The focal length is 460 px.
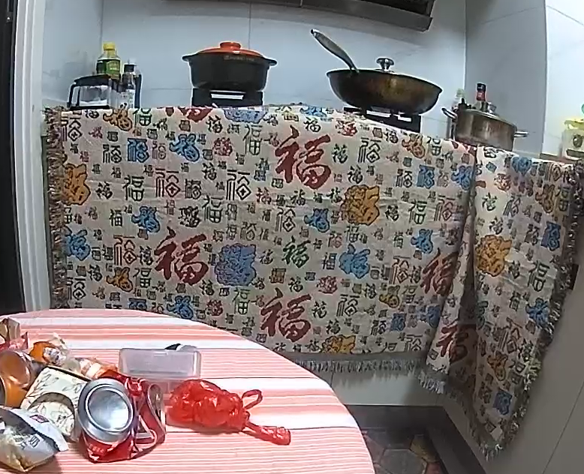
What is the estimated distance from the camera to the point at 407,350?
3.672 feet

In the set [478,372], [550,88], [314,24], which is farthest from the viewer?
[314,24]

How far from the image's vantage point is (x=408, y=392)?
1.175 m

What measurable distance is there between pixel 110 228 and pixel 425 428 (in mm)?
1009

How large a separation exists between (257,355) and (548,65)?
1.150 m

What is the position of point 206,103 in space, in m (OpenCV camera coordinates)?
(-0.211, -0.366, 1.193)

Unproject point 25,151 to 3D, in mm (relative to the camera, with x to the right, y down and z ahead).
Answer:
(-514, -201, 811)

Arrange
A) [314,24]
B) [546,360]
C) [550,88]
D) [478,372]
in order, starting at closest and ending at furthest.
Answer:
[546,360]
[478,372]
[550,88]
[314,24]

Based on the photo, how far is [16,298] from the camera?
0.856 meters

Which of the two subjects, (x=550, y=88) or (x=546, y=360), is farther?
(x=550, y=88)

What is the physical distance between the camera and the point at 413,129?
4.033ft

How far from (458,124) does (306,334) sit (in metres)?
0.669

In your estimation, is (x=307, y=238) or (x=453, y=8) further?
(x=453, y=8)

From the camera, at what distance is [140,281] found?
0.961m

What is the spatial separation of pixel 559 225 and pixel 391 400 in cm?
66.2

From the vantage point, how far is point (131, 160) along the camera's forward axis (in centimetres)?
90.2

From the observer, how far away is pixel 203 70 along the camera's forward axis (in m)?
1.155

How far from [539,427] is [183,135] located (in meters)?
0.923

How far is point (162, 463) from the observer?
369 mm

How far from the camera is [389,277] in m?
1.058

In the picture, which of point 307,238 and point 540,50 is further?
point 540,50

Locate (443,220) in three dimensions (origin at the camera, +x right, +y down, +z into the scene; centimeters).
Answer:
(35.3, -5.2, 104.6)

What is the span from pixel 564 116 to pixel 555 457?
913 mm
